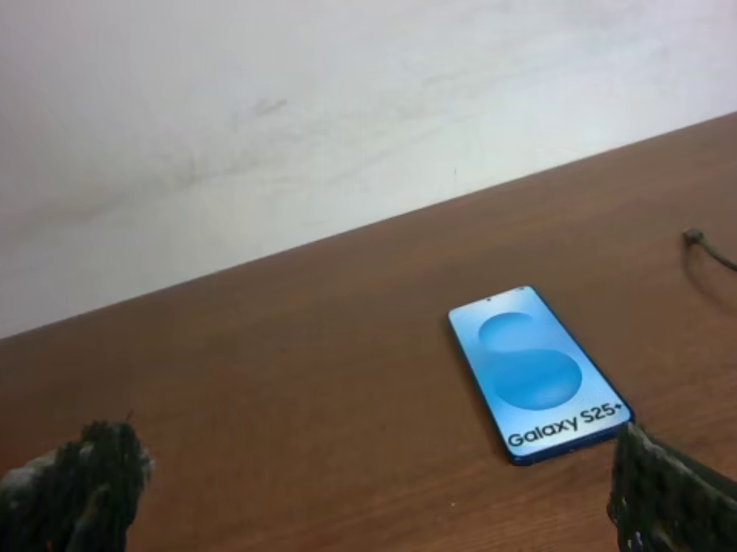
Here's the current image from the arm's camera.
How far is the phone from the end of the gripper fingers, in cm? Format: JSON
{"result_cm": 23.4}

